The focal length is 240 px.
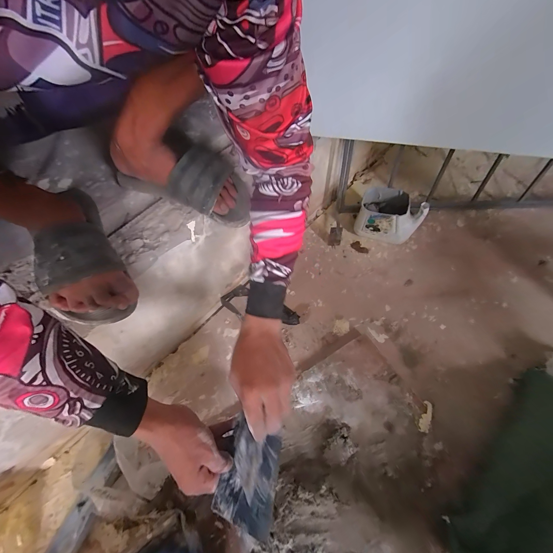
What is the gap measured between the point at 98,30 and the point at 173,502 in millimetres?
667

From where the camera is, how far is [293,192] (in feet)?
1.037

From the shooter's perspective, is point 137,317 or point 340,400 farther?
point 340,400

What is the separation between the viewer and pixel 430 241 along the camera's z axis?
0.727m

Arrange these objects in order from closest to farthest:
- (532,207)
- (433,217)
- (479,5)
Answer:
1. (479,5)
2. (433,217)
3. (532,207)

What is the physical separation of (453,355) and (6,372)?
2.513 ft

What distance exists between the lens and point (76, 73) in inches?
7.11

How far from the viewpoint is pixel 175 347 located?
0.614m

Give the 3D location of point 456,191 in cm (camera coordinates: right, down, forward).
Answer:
(63.3, -29.9, 84.7)

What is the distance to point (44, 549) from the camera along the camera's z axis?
43.7cm

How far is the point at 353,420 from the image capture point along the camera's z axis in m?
0.499

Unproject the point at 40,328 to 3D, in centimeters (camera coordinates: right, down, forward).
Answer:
(-23.5, 5.2, 24.0)

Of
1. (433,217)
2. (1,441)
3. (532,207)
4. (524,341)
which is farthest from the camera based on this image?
(532,207)

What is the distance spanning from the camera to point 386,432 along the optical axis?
489mm

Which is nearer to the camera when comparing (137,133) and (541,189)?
(137,133)

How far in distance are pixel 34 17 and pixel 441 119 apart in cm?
54.2

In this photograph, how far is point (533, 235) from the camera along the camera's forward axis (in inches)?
30.47

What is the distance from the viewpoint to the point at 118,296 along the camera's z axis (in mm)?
380

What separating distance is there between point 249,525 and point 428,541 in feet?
1.070

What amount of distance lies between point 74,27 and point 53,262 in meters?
0.304

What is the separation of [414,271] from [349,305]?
0.731ft

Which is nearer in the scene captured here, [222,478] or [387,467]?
[222,478]

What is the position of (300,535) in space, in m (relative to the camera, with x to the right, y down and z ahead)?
(0.040, 0.426, 0.397)
